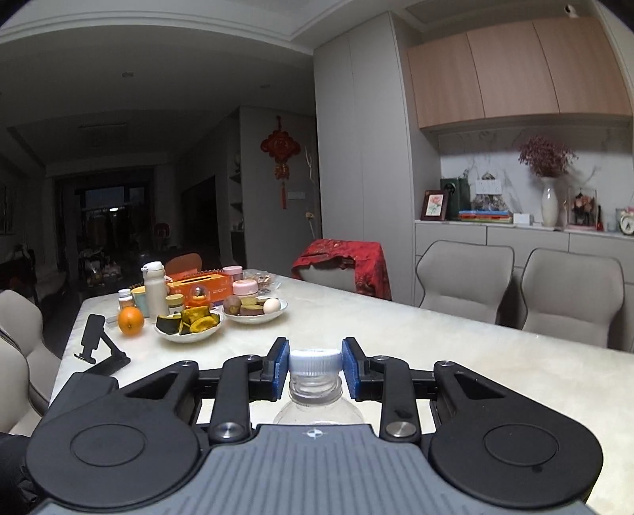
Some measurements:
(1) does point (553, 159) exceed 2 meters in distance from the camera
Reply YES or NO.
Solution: NO
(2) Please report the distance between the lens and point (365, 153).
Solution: 167.9 centimeters
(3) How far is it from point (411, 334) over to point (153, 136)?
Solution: 458.6 centimeters
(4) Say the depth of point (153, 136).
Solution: 363.2 centimeters
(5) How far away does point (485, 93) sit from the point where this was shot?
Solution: 110.0 centimeters
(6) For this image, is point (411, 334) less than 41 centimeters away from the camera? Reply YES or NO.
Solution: NO
